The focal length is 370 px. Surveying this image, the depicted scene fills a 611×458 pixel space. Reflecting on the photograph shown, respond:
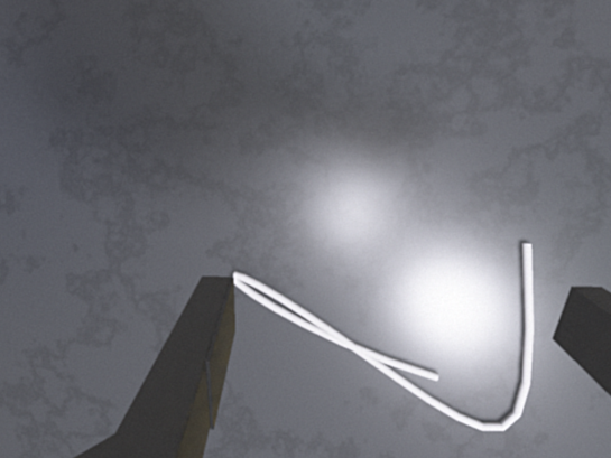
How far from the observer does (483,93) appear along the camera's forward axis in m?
0.191

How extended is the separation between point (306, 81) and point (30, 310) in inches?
8.95

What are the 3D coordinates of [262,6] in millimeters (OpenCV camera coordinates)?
(-23, -120, 196)

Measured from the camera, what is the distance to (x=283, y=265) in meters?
0.212

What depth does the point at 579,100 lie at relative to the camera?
0.187 meters

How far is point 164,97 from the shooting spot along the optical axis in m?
0.207

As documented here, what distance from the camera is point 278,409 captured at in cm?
22.3

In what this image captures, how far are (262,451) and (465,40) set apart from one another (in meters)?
0.261

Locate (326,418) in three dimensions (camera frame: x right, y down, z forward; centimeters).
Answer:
(1.2, 11.4, 22.0)

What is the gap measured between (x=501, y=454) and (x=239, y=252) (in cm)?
18.8

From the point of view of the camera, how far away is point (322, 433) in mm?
222

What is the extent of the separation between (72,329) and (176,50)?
186 millimetres

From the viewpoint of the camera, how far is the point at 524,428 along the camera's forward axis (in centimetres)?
20.9

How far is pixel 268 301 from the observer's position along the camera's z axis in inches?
8.32

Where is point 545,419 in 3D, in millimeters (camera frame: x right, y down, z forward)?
(132, 105, 208)

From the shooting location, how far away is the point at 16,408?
0.242 m
